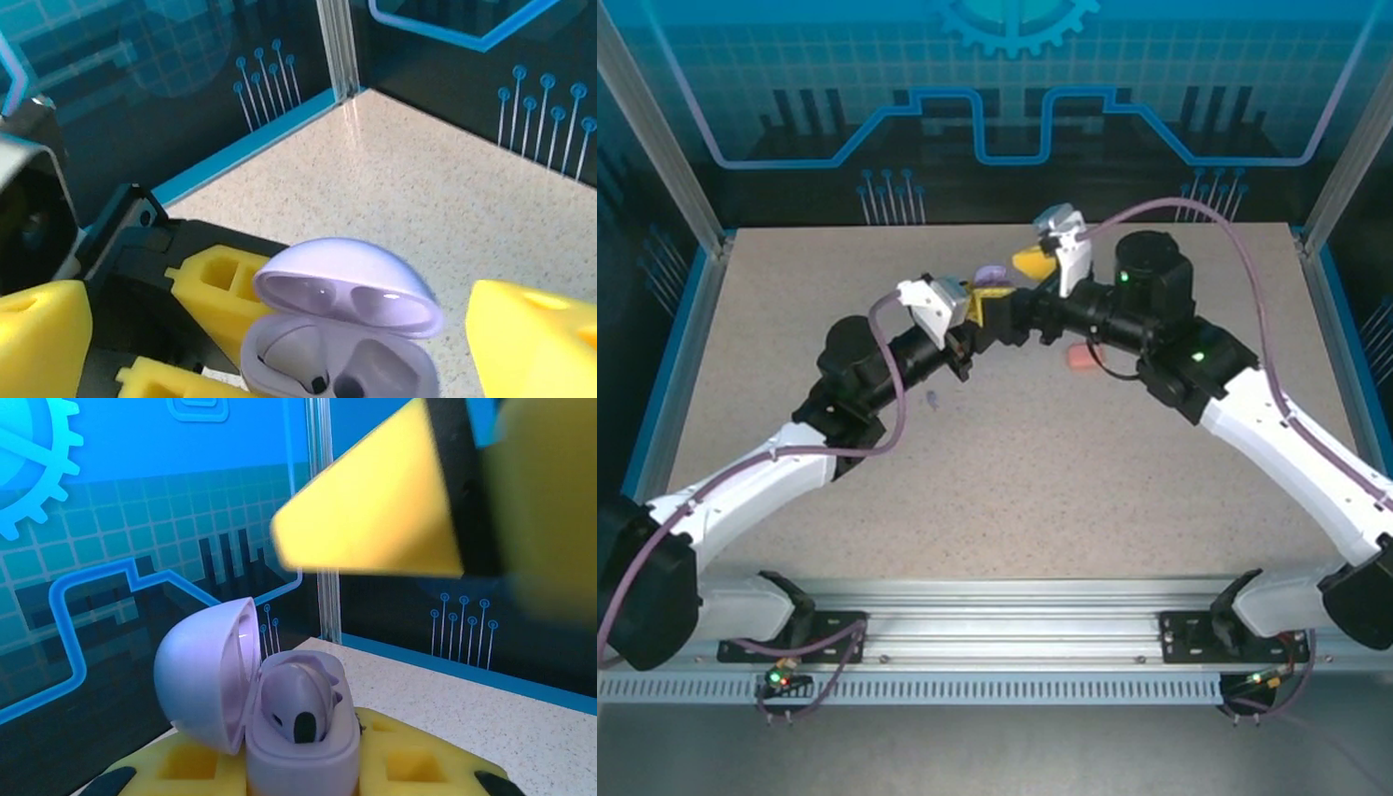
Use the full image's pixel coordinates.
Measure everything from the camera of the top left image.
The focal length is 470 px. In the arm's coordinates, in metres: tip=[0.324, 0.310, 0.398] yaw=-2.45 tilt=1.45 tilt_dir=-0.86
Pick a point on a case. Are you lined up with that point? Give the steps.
Case: at (348, 371)
Where the gripper would land if it went straight down: (305, 386)
Gap right in the picture ≈ 0.010 m
Gap up in the picture ≈ 0.003 m
Picture right, in the arm's axes = (cos(yaw), sin(yaw)) = (cos(-2.45), sin(-2.45)) = (-0.770, -0.638)
Picture up, in the arm's axes = (-sin(yaw), cos(yaw)) = (0.638, -0.770)
Move = gap right × picture right + gap up × picture up = 0.010 × (-0.770, -0.638) + 0.003 × (0.638, -0.770) = (-0.006, -0.009) m
Goal = tip + move = (0.324, 0.310) + (-0.006, -0.009) = (0.318, 0.301) m
Length of the move = √((-0.006)² + (-0.009)²) = 0.011 m
Lined up (within 0.02 m)? 0.011 < 0.02, so yes
